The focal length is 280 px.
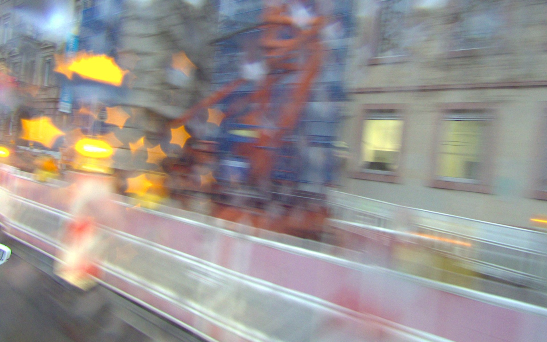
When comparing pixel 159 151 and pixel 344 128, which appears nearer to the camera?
pixel 159 151

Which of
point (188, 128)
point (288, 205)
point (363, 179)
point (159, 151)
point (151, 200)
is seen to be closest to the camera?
point (151, 200)

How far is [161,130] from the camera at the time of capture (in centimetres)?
536

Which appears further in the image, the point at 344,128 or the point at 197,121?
the point at 344,128

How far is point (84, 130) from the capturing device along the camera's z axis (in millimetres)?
14561

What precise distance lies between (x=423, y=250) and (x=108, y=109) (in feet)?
40.7

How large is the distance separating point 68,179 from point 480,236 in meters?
6.35

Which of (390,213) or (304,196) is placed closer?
(390,213)

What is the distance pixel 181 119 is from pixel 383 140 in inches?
449

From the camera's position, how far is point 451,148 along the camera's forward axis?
41.3ft

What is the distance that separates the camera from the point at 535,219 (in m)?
6.93

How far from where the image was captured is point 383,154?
11905 mm

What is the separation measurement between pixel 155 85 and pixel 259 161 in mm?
2107

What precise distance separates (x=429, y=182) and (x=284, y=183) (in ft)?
15.8

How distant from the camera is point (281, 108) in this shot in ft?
16.4

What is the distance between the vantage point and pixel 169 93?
489cm

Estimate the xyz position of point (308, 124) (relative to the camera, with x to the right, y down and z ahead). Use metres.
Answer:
(1.21, -1.84, 10.00)

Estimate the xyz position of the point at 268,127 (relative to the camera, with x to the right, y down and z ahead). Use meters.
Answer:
(-0.14, -1.07, 6.18)

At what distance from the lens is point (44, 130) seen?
64.7 ft

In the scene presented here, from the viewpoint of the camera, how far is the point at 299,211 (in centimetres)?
827

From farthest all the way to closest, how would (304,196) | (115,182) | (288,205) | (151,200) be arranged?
1. (288,205)
2. (304,196)
3. (115,182)
4. (151,200)

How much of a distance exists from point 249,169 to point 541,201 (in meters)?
7.26

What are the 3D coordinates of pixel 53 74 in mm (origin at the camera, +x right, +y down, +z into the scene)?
(-15410, -7020, 19627)
